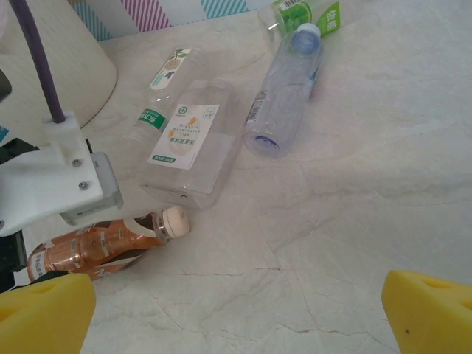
Input: Tell me the gap between the fingertips and the brown bottle at pixel (104, 247).
Output: 23.6 cm
